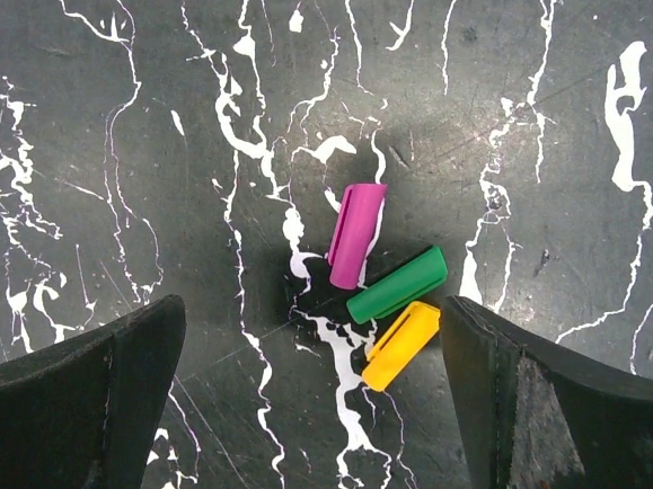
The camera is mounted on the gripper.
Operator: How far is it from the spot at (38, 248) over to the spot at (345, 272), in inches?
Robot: Roughly 5.2 in.
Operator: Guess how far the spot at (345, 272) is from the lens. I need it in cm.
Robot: Roughly 16.9 cm.
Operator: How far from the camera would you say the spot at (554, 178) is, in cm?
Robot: Roughly 16.5 cm.
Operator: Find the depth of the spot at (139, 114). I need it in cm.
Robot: Roughly 17.7 cm.
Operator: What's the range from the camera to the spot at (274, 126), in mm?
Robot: Roughly 172 mm.
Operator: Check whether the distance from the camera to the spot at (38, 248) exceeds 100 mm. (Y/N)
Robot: Y.
